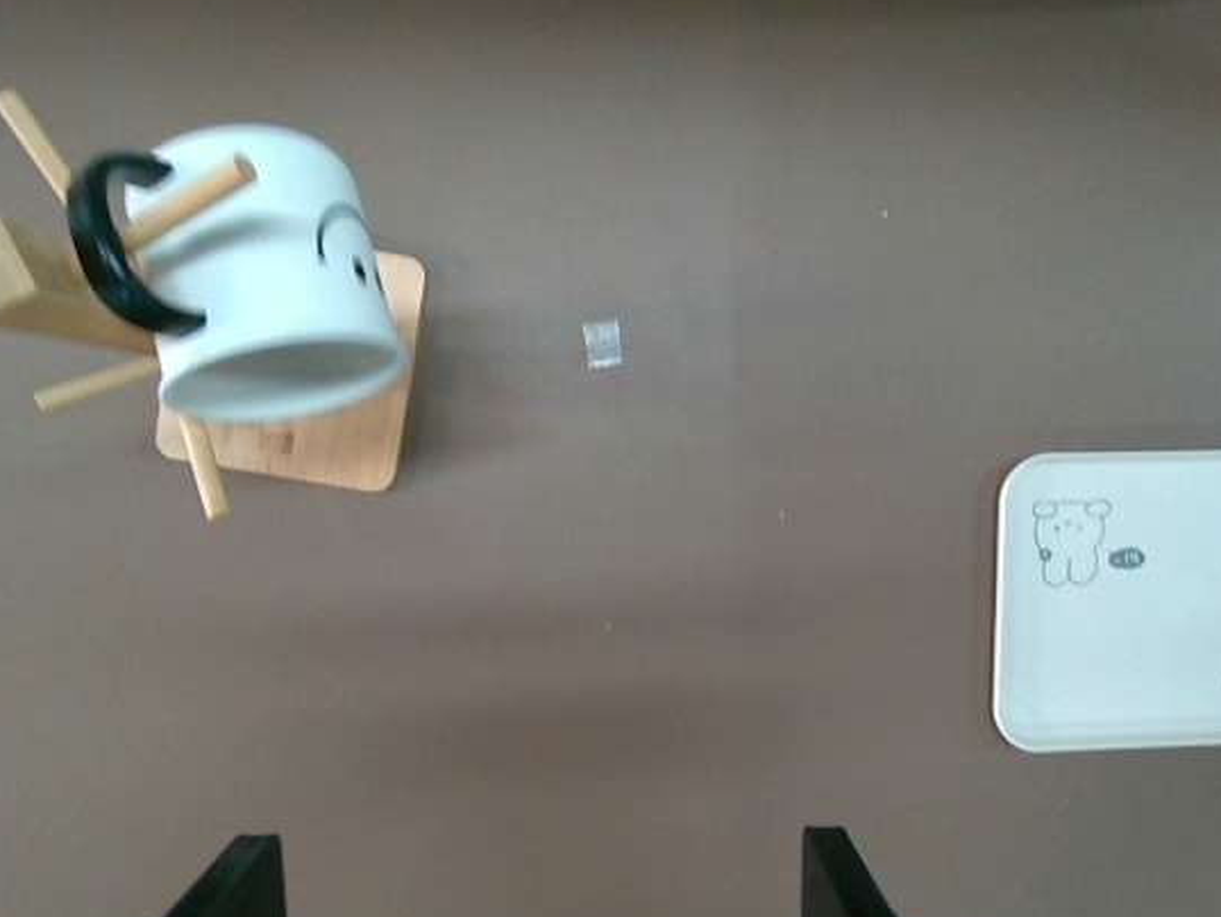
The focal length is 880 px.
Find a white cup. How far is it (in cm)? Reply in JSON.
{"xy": [291, 264], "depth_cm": 31.1}
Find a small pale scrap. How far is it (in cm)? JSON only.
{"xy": [604, 337], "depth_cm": 60.6}
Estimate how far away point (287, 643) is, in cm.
61.3
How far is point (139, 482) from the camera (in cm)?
59.7
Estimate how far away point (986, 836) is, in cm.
65.5
